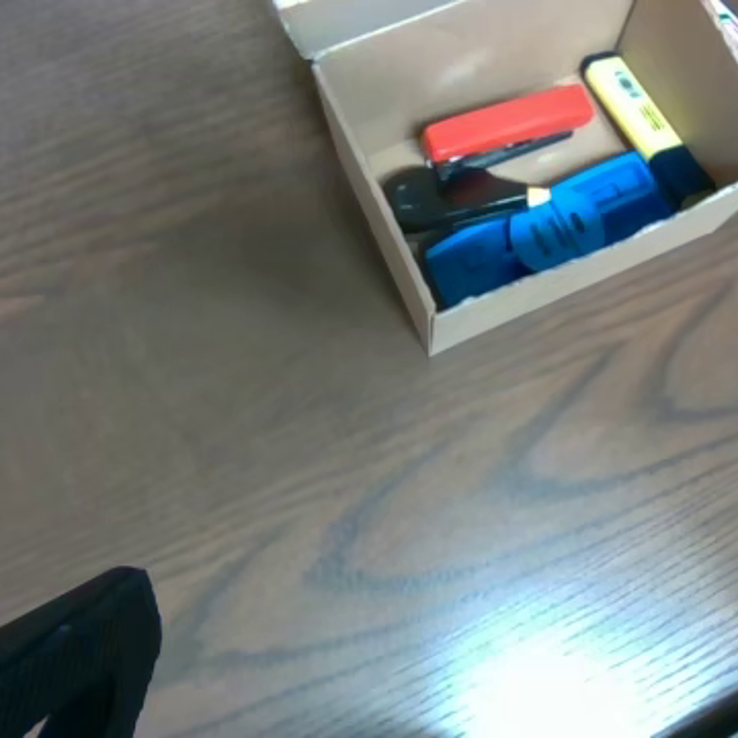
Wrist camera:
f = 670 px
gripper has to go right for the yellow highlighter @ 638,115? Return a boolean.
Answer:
true
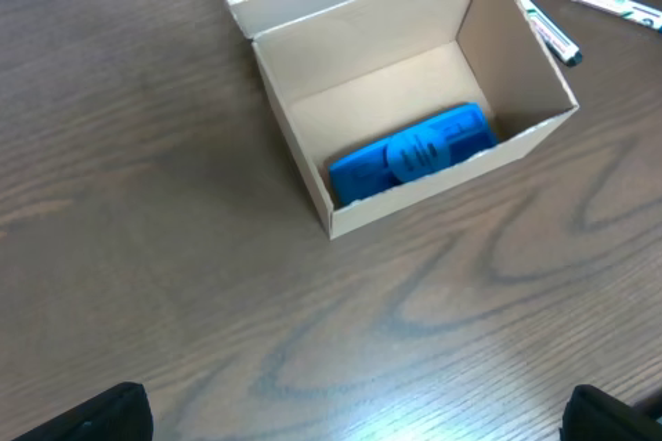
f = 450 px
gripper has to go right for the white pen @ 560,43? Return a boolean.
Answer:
true
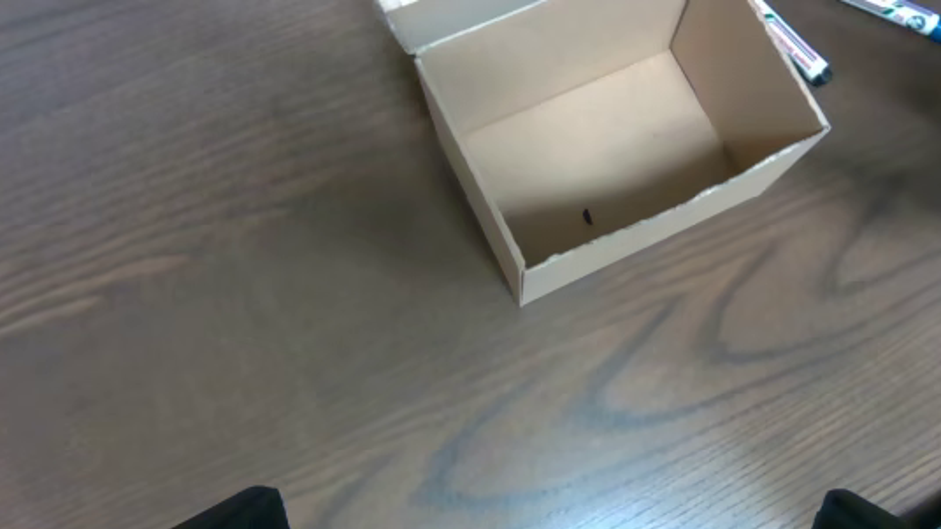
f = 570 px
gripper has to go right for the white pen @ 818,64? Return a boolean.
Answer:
true
